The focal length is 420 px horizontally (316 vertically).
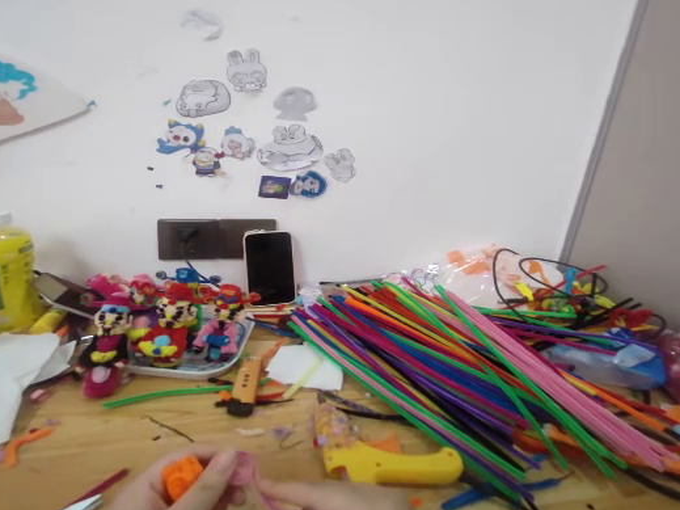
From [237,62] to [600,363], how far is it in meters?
0.655

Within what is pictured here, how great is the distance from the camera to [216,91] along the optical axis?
502 mm

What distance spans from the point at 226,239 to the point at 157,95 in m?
0.284

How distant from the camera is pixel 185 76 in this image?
48.5 centimetres

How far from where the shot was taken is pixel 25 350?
492 millimetres

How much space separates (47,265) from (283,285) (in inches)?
13.92

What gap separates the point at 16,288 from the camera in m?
0.531

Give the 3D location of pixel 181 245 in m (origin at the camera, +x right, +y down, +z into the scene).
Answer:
(-0.233, -0.022, 0.611)

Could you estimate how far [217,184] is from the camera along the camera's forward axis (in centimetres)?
58.2

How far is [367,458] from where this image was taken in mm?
405

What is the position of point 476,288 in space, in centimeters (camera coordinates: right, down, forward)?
(20.7, 6.0, 68.0)

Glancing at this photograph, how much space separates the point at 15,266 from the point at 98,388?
224 millimetres

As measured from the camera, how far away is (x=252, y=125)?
54.0cm

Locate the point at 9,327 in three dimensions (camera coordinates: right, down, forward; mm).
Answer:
(-422, 116, 555)

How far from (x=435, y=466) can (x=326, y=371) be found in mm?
159

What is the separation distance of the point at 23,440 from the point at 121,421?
7.8cm

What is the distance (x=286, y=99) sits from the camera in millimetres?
524

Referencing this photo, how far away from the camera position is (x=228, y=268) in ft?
2.104
